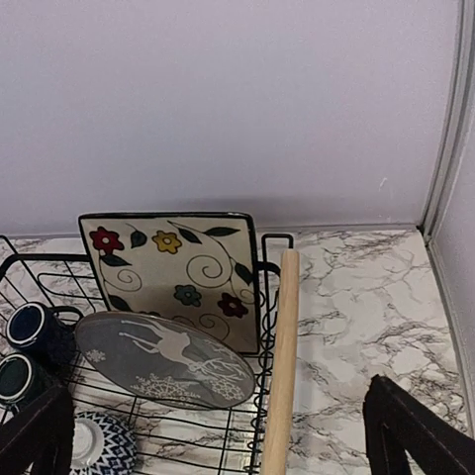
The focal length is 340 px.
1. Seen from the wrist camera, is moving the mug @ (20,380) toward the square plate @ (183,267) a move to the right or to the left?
Right.
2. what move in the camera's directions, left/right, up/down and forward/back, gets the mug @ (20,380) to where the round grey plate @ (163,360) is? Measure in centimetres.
19.4 cm to the right; 4.3 cm up; 0.8 cm forward.
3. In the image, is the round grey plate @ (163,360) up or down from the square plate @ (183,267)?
Down.
